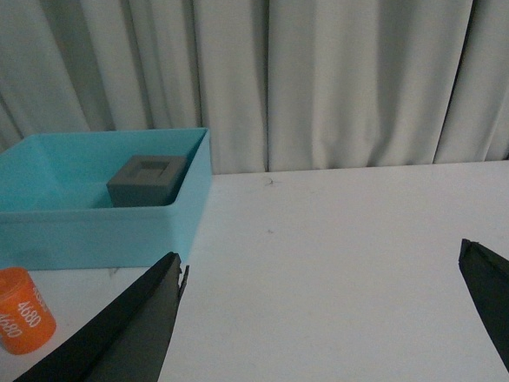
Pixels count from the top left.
According to the camera on the gripper, do we move up or down to point at the orange cylinder? Use a full sentence.
To point right at the orange cylinder, the image-frame shift for the gripper is down.
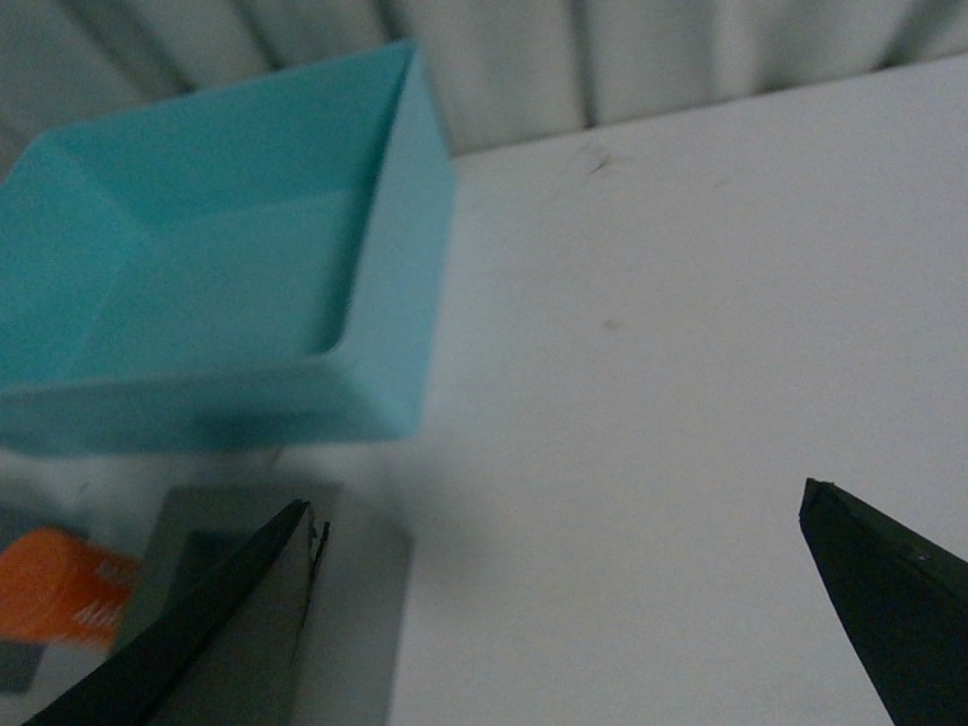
According to the camera on the gripper, do we move up or down to point at the orange cylinder? Use a full sentence.
To point right at the orange cylinder, the image-frame shift for the gripper is down.
